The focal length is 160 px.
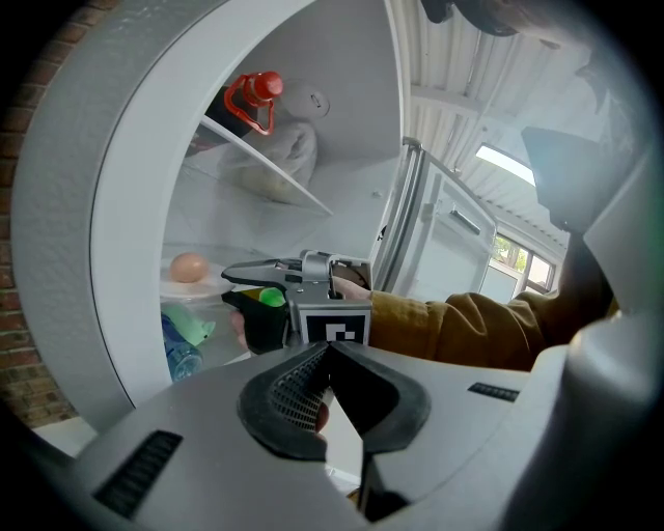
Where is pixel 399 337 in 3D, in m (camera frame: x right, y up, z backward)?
(0.074, -0.076, -0.150)

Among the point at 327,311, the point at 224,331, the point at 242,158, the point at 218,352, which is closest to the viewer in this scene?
the point at 327,311

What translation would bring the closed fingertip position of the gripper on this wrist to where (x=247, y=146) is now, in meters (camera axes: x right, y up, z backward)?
(-0.113, 0.205, -0.047)

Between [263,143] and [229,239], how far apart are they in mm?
316

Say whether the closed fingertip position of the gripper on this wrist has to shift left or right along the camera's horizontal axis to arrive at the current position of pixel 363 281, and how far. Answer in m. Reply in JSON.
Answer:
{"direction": "right", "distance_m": 0.038}

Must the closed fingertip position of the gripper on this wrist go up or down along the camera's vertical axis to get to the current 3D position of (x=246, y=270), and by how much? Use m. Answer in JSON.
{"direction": "up", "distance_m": 0.048}

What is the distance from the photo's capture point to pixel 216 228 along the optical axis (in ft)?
1.36

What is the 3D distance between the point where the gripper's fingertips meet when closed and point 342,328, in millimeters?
8

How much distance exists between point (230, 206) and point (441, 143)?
257.0 centimetres

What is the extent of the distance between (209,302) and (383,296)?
53.2 cm

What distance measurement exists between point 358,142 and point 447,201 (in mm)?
291

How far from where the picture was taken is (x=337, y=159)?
44.4 cm

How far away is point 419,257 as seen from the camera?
0.38 m

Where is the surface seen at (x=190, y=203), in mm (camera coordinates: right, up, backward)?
(-369, 165, -316)

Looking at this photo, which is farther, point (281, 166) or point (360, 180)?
point (360, 180)

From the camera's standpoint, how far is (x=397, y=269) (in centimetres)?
39.4

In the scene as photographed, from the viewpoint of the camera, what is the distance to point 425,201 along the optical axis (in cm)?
36.8

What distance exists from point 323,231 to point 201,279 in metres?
0.35

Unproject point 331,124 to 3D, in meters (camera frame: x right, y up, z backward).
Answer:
(0.003, 0.360, -0.320)

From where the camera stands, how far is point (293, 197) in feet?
1.44

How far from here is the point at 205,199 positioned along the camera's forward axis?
1.158ft

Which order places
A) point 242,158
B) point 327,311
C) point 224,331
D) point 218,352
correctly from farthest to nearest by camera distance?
point 224,331
point 218,352
point 242,158
point 327,311

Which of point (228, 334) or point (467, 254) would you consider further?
point (228, 334)

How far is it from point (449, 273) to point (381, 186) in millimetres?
348

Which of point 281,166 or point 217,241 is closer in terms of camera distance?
point 281,166

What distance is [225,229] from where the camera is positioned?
0.45m

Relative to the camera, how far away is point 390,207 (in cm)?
39.7
